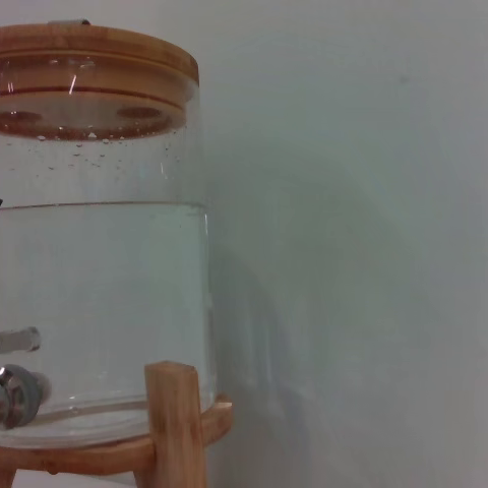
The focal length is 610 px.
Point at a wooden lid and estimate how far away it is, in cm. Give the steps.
Position in the image: (68, 81)
Edges: (76, 24), (76, 139)
Size in the image = 139 − 24 = 115 px
True size ≈ 5.9 cm
Depth = focal length × true size ÷ size in the image = 610 × 5.9 ÷ 115 = 31.3 cm
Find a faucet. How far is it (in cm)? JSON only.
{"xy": [2, 397], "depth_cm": 31.4}
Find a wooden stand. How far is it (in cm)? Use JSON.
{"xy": [165, 458], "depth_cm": 32.3}
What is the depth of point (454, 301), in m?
0.41
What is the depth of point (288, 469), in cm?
47.9
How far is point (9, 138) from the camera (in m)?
0.34
